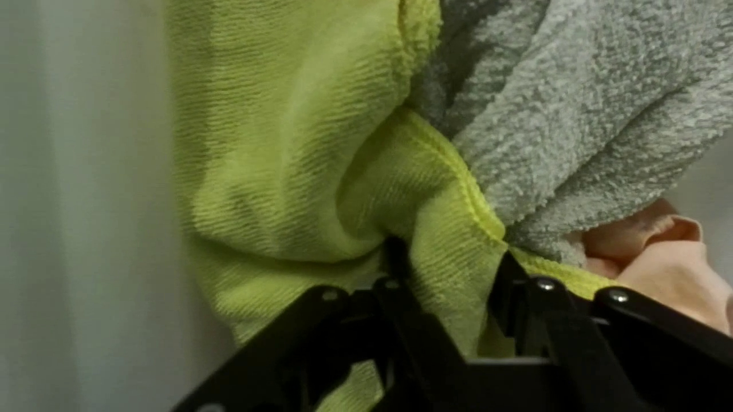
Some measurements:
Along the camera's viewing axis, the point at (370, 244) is 140 millimeters out.
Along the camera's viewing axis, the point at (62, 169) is 149 millimeters out.
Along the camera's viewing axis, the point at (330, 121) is 113 millimeters out.
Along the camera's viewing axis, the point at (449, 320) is 131 millimeters out.
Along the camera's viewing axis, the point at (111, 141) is 162 millimeters out.
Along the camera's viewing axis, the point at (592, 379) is 80 millimeters out.
